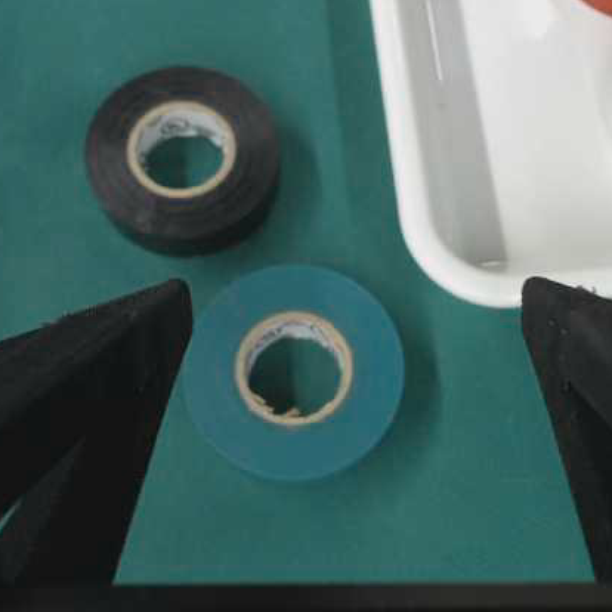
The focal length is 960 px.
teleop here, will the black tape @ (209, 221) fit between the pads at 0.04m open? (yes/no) No.
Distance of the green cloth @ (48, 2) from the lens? 0.364m.
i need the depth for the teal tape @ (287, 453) 0.296m.
